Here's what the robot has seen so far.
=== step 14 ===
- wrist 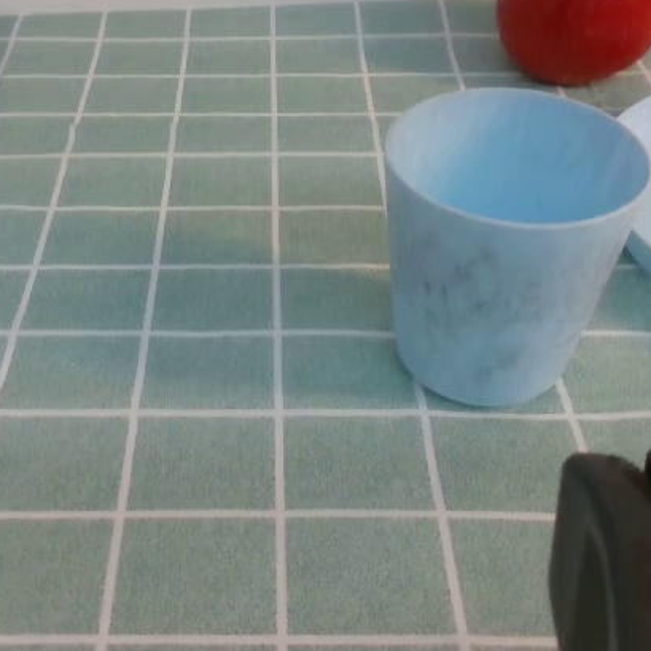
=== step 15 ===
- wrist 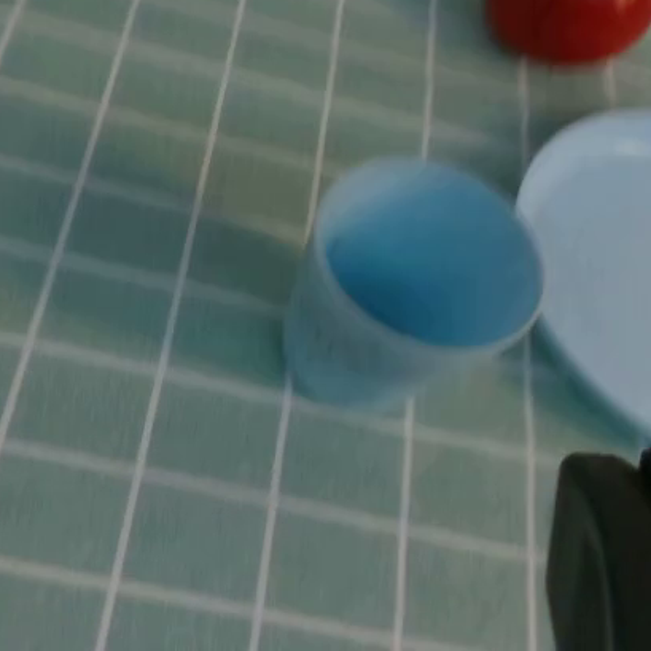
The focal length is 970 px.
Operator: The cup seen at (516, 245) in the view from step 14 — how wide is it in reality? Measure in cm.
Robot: Around 7.0 centimeters across.
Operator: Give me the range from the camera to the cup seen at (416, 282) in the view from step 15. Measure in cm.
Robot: The camera is 37.7 centimeters from the cup seen at (416, 282) in the view from step 15.
